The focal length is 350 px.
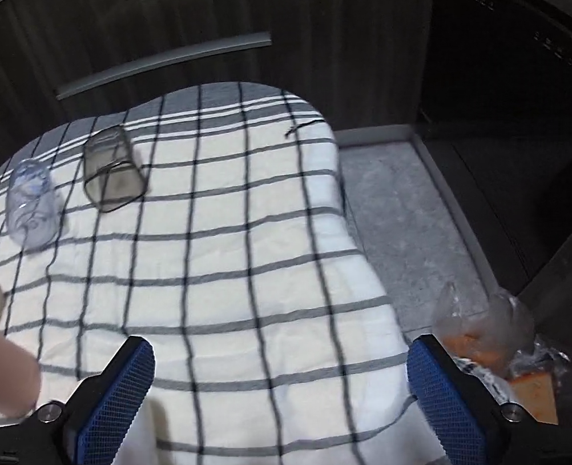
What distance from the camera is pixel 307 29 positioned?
0.752m

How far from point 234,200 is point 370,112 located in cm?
76.0

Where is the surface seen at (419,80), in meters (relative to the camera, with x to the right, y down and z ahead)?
(0.384, -0.438, 0.893)

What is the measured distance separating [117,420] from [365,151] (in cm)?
111.5

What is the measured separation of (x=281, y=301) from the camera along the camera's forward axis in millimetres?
286

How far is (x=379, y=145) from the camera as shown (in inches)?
43.82

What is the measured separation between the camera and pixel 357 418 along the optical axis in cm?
22.3

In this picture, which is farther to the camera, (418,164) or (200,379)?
(418,164)

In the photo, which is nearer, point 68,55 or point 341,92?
point 68,55

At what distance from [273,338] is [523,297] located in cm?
57.0

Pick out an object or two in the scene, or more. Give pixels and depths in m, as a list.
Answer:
- white cup (141, 446): 0.191 m
- plastic bag (492, 337): 0.585 m

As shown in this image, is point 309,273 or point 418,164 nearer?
point 309,273

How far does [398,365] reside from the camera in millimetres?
244

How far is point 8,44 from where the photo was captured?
1.921 ft

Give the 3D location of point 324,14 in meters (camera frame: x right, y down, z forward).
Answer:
(0.093, -0.519, 0.721)

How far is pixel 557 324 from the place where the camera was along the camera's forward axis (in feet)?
1.527

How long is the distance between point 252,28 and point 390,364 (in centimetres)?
77.7

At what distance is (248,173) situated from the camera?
1.248 feet
